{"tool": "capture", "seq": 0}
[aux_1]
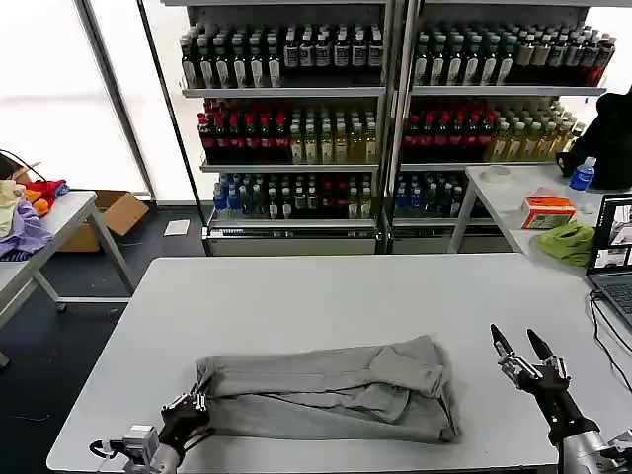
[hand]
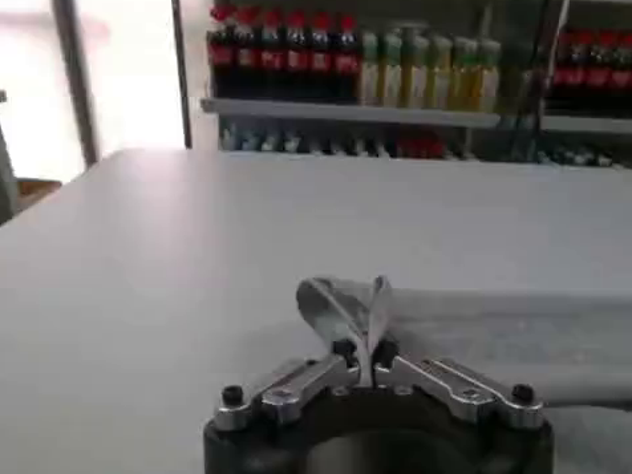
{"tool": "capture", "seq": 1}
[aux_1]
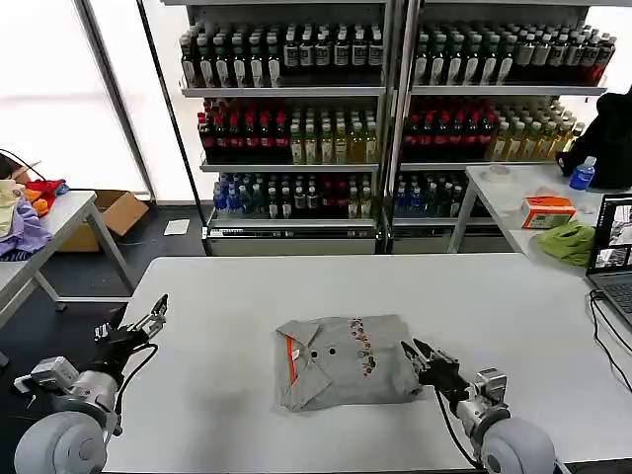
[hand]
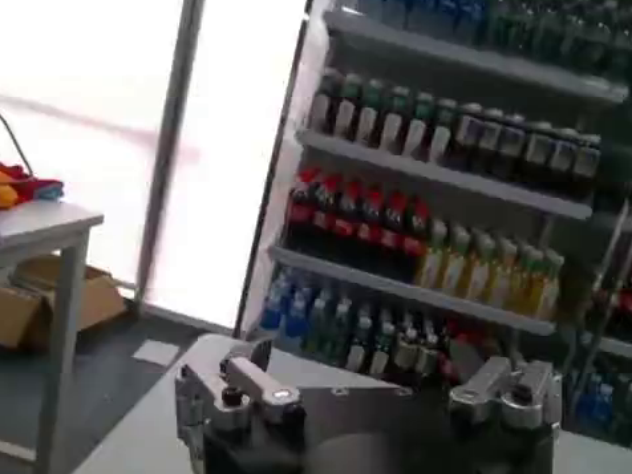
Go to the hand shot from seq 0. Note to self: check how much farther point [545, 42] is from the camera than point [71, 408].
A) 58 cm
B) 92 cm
B)
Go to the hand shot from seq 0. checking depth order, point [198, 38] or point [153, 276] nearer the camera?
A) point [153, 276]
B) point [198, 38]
A)
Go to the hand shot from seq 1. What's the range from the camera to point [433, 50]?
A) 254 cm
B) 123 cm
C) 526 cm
B)
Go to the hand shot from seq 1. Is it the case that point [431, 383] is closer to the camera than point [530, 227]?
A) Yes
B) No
A)
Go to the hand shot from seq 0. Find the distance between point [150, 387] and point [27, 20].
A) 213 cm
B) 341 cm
A)
